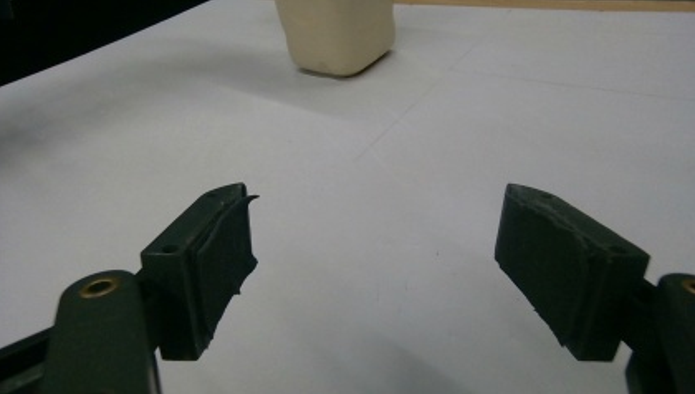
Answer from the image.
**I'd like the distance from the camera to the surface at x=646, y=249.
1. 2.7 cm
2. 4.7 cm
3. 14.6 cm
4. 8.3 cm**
3

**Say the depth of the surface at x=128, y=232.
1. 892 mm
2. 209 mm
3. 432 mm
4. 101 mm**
2

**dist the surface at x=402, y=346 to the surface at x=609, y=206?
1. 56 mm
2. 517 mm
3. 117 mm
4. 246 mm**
3

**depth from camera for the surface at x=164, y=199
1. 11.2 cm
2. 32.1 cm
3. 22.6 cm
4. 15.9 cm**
3

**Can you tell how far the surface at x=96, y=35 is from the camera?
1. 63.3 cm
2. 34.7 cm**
1

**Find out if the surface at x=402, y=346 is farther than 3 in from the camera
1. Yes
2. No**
1

